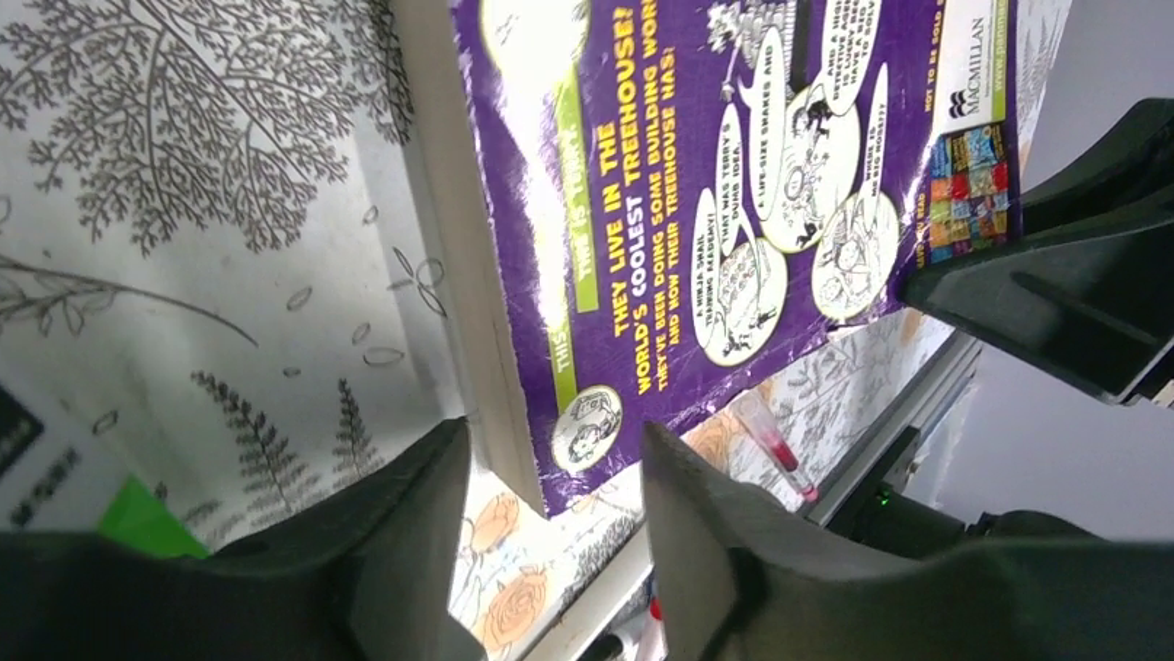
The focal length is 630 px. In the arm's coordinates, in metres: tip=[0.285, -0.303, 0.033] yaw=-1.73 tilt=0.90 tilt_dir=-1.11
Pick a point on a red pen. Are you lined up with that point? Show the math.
Red pen: pixel (768, 436)
Going straight down, the gripper lands at: (550, 434)
Gap right in the picture: about 0.153 m
Gap up in the picture: about -0.069 m
Picture right, in the arm's axes = (cos(yaw), sin(yaw)) = (cos(-1.73), sin(-1.73)) = (-0.159, -0.987)
Picture up, in the arm's axes = (-sin(yaw), cos(yaw)) = (0.987, -0.159)
Move = gap right * picture right + gap up * picture up = 0.153 * (-0.159, -0.987) + (-0.069) * (0.987, -0.159) = (-0.092, -0.140) m
Goal = tip + move = (0.285, -0.303) + (-0.092, -0.140) = (0.193, -0.443) m
Length of the move = sqrt((-0.092)^2 + (-0.140)^2) = 0.168 m
Lined up (within 0.02 m)? 0.168 >= 0.02, so no
